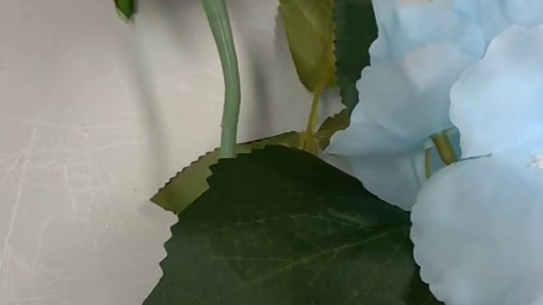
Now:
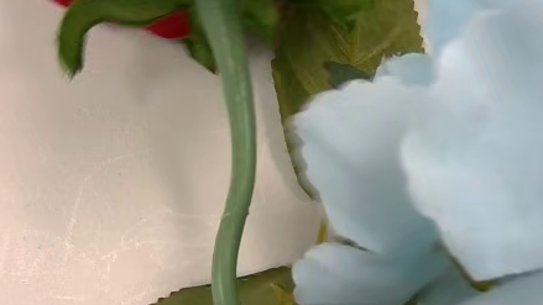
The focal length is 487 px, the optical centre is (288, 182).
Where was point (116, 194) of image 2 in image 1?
[171, 46]
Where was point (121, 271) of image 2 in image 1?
[165, 102]
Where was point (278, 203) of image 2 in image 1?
[282, 86]
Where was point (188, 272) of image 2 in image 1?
[212, 116]
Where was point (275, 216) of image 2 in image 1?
[277, 94]
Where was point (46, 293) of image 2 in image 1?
[107, 104]
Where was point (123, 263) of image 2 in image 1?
[167, 97]
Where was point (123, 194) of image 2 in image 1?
[176, 48]
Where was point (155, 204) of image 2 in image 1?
[197, 62]
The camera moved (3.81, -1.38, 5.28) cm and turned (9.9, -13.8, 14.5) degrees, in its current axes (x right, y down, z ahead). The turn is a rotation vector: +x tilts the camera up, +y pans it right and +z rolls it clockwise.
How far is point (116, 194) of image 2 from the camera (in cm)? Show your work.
In image 1: (171, 46)
Lens distortion: small
With the camera's turn undone = (171, 46) rotated by (-9.9, 13.8, -14.5) degrees = (273, 153)
Disparity in x = 273 - 116 = 157 px
Pixels from centre = 273 - 288 = -15 px
Depth = (focal length × move right - pixels from centre × move ahead) / disparity = (487 × 3.81 - (-15) × 5.28) / 157 = (1855.47 - (-79.2)) / 157 = 1934.67 / 157 = 12.3 cm
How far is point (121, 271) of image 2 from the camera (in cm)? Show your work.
In image 1: (165, 102)
Lens distortion: small
With the camera's turn undone = (165, 102) rotated by (-9.9, 13.8, -14.5) degrees = (280, 205)
Disparity in x = 280 - 121 = 159 px
Pixels from centre = 280 - 288 = -8 px
Depth = (focal length × move right - pixels from centre × move ahead) / disparity = (487 × 3.81 - (-8) × 5.28) / 159 = (1855.47 - (-42.24)) / 159 = 1897.71 / 159 = 11.9 cm
